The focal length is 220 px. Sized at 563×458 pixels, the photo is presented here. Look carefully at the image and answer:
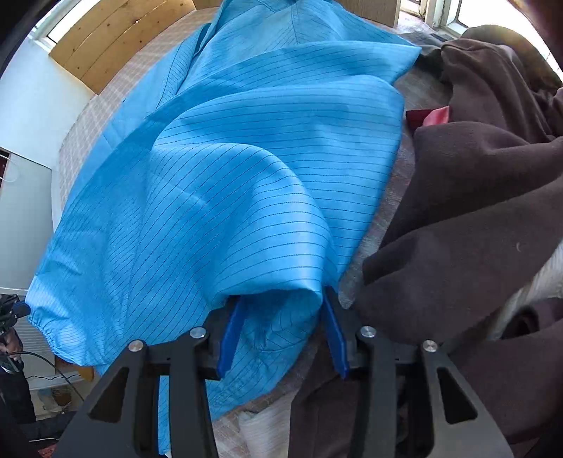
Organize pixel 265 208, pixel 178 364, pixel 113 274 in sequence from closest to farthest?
1. pixel 178 364
2. pixel 265 208
3. pixel 113 274

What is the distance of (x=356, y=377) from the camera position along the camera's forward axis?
6.1 centimetres

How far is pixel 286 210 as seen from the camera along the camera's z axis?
3.92 inches

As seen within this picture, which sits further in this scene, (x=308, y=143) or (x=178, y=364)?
(x=308, y=143)

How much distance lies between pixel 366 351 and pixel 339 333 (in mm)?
14

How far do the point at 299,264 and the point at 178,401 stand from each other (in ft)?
0.23

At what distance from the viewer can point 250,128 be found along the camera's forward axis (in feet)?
0.41

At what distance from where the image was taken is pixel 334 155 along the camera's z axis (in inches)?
4.70

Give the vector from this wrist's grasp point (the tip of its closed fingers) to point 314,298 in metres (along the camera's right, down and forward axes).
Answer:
(0.013, -0.007, -0.033)

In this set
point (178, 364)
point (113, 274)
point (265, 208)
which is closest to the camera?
point (178, 364)

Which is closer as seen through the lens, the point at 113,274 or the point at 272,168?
the point at 272,168

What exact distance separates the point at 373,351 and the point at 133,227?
199mm

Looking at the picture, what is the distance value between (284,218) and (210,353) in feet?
0.21

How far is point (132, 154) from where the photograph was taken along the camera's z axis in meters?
0.18

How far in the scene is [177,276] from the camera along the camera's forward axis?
0.412 feet

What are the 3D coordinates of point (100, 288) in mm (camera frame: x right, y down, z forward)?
(-191, 56, 161)

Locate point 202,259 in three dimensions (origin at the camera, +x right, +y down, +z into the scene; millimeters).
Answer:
(-48, 15, 124)

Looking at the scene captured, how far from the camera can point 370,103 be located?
0.364 feet

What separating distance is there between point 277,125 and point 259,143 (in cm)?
1.6

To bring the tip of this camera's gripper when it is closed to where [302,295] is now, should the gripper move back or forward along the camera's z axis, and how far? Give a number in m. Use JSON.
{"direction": "back", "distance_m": 0.030}

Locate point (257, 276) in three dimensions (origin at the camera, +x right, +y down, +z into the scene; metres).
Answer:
(-0.011, 0.018, 0.093)

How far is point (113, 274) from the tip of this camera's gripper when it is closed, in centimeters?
16.6

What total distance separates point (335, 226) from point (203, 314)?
98 mm

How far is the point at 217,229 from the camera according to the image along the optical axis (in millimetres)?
120

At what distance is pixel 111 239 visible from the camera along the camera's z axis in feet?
0.55

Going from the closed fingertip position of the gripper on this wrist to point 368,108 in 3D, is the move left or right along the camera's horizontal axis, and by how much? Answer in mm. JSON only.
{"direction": "right", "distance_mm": 53}
